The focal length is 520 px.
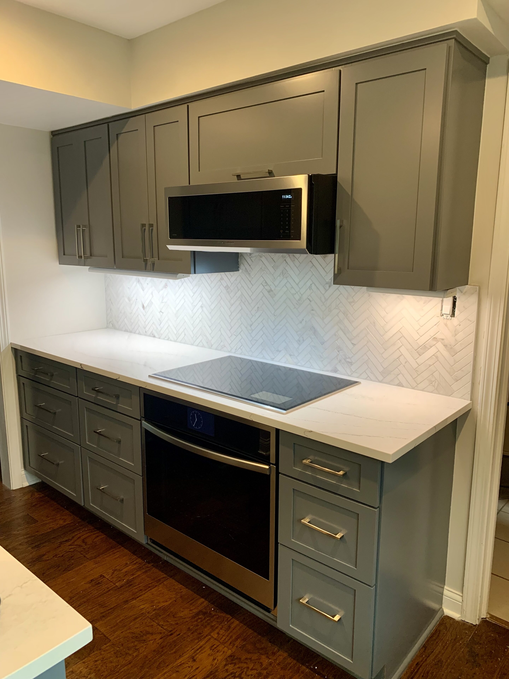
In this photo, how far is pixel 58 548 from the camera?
2.64 m

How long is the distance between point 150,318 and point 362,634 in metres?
2.17

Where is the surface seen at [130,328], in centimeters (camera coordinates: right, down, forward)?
(-82, -7, 344)

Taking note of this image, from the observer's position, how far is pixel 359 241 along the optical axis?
6.24 feet

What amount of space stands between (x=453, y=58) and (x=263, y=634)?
2187 millimetres

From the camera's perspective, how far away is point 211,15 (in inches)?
86.6

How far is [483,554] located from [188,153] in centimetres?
215

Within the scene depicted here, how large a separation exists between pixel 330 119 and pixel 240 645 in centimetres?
202

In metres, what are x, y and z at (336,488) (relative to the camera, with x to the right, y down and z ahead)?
(0.27, 0.49, 1.72)

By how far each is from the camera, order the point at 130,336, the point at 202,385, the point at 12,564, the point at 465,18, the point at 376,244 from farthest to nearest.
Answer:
the point at 130,336 → the point at 202,385 → the point at 376,244 → the point at 465,18 → the point at 12,564

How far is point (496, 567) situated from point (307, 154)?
6.96 feet

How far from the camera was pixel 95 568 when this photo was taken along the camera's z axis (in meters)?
2.48

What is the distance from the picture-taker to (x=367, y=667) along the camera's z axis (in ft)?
5.65

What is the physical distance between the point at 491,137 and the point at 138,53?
5.63 ft

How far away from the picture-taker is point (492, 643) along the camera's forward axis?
2033mm

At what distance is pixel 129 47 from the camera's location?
8.49ft

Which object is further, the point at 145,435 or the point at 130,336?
the point at 130,336

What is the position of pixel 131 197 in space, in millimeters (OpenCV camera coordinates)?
(-648, -744, 2725)

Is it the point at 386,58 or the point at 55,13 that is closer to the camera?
the point at 386,58

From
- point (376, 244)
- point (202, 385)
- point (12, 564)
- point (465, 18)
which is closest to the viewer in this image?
point (12, 564)

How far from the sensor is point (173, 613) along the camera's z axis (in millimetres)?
2178

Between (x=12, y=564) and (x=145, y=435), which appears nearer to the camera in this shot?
(x=12, y=564)

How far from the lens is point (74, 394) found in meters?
2.80
